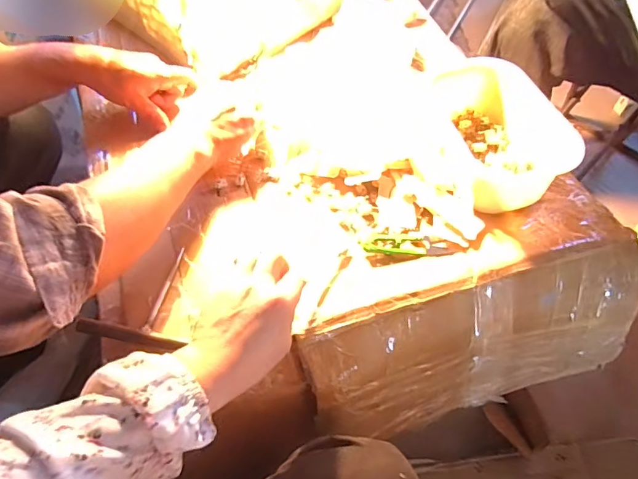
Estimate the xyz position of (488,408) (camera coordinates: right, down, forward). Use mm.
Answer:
(283, 281, 753)

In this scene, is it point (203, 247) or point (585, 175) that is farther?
point (585, 175)

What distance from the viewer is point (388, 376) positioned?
0.46 m

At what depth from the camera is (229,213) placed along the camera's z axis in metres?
0.51

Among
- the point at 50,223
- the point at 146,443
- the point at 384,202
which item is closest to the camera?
the point at 146,443

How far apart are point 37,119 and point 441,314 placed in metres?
0.60

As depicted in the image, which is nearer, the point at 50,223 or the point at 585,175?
the point at 50,223

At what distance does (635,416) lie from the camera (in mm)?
800

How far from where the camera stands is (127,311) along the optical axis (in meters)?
0.43

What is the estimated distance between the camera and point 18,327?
0.31 meters

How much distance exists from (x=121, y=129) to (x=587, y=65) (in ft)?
2.94

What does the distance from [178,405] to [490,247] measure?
353 millimetres

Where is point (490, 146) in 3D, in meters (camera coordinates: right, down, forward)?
(0.218, -0.118, 0.576)

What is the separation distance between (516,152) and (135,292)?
472 mm

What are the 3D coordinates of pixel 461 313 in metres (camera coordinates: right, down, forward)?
(0.148, 0.076, 0.467)

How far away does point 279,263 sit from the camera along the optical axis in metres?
0.38

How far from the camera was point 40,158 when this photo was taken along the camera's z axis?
668 mm

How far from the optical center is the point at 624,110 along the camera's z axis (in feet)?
4.17

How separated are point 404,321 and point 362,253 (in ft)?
0.28

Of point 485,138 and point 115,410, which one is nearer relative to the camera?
point 115,410

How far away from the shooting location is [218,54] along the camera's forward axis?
0.62 m

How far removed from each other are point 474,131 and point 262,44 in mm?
324

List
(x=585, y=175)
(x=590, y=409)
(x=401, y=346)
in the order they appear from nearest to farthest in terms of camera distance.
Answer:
(x=401, y=346) → (x=590, y=409) → (x=585, y=175)
